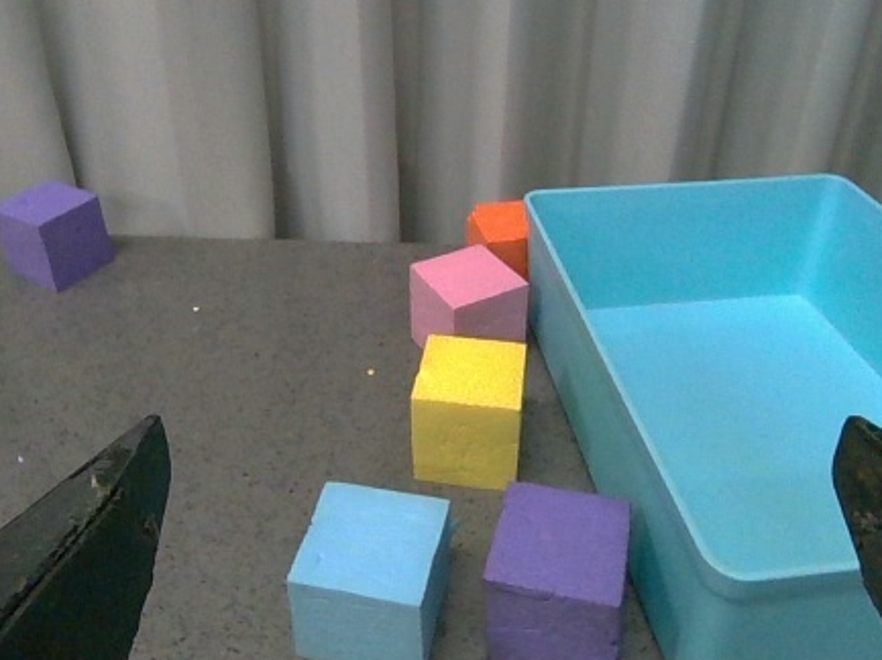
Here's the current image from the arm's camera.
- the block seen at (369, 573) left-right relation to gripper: left
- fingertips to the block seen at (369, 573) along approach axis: 15.8 centimetres
